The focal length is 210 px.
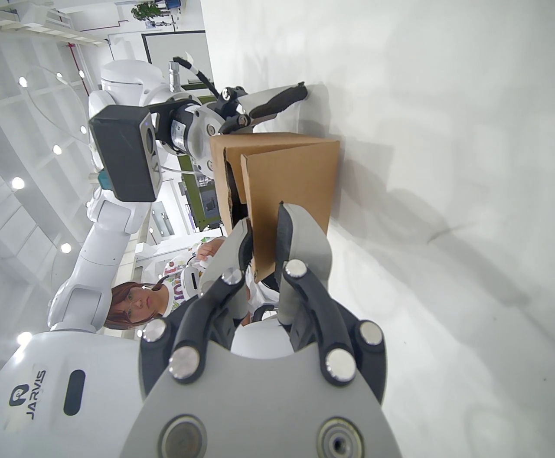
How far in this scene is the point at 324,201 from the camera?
0.160 meters

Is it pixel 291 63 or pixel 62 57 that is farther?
pixel 62 57

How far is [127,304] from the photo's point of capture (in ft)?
2.585

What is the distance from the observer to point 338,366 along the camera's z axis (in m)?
0.054

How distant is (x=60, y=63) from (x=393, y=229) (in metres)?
8.110

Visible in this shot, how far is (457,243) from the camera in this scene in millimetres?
91

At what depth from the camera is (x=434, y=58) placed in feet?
0.256

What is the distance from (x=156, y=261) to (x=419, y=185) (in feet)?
22.415

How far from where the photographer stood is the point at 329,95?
0.148 m

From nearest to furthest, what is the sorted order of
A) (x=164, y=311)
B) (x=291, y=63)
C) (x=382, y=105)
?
(x=382, y=105) → (x=291, y=63) → (x=164, y=311)

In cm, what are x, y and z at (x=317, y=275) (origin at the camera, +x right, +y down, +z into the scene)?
(2.1, 2.4, 9.3)

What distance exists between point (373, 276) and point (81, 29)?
8.423 m

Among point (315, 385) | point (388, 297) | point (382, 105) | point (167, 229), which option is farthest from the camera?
point (167, 229)

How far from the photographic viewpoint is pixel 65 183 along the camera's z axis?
4.739 m

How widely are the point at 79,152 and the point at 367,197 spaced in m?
7.543

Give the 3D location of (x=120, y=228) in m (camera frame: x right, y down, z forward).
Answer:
(-0.331, 0.015, 0.447)

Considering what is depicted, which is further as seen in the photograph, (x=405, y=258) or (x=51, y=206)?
(x=51, y=206)

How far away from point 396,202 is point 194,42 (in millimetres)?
1778

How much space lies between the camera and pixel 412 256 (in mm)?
118

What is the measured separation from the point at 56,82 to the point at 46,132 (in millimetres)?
1464

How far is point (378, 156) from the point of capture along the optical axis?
12.3 cm

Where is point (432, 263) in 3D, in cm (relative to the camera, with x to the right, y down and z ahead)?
(8.9, 2.2, 10.7)
